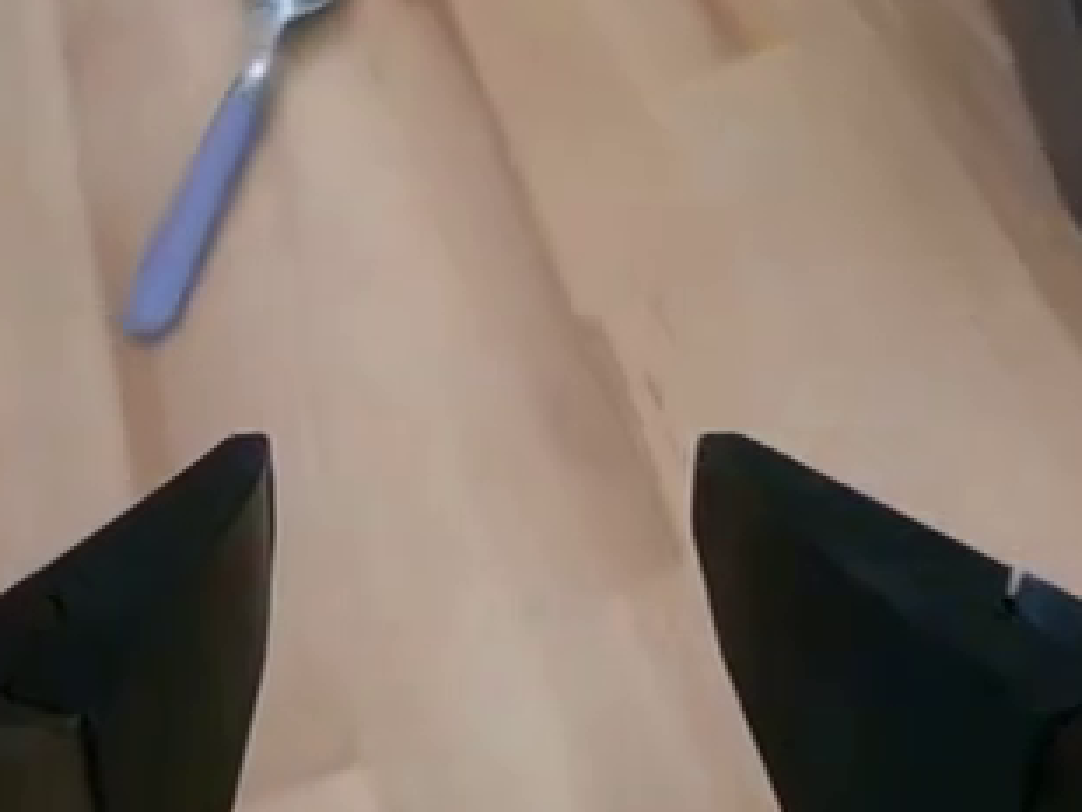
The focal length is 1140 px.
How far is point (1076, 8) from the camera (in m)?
0.27
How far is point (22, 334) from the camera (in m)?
0.37
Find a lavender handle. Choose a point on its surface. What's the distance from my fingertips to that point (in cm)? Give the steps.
Where the fingertips would meet: pixel (503, 471), depth ≈ 10.9 cm
Lavender handle: pixel (180, 243), depth ≈ 36.5 cm
Forward = object depth - fingertip depth = 36.5 - 10.9 = 25.6 cm
Right of the fingertips ≈ -7.8 cm
Down from the fingertips ≈ -2.9 cm
Straight-line distance = √(forward² + right² + down²) = √(25.6² + (-7.8)² + (-2.9)²) = 26.9 cm
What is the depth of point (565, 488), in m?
0.30
